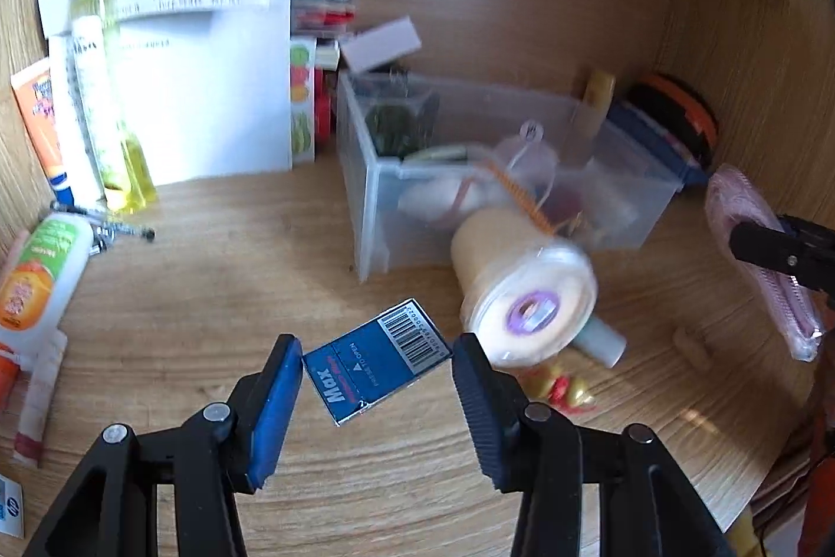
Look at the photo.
Operator: Were the yellow bottle near (121, 163) and the small blue-labelled packet near (396, 347) swapped, would the camera then see the yellow bottle near (121, 163) to the right or left of the small blue-labelled packet near (396, 347)?
Robot: Right
Operator: If this picture were rotated 180 degrees, would the yellow bottle near (121, 163) end up to the right or left of the small blue-labelled packet near (396, 347)?
Robot: Right
